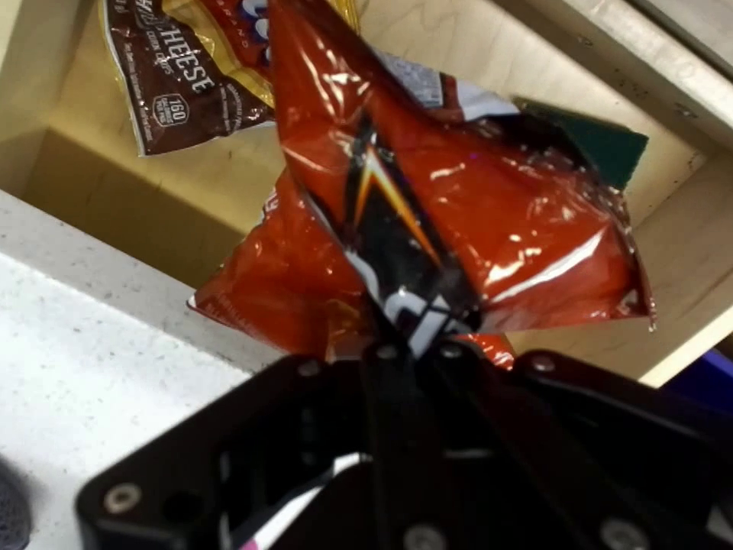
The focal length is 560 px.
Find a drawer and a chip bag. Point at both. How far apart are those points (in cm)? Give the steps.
Drawer: at (574, 54), depth ≈ 29.4 cm
Chip bag: at (445, 226), depth ≈ 12.6 cm
Gap in the image plane ≈ 15.6 cm
Depth gap = 29.4 - 12.6 = 16.8 cm
Distance = √(gap in the image plane² + depth gap²) = √(15.6² + 16.8²) = 22.9 cm
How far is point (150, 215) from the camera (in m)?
0.349
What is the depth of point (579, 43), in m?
0.277
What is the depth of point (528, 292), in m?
0.128
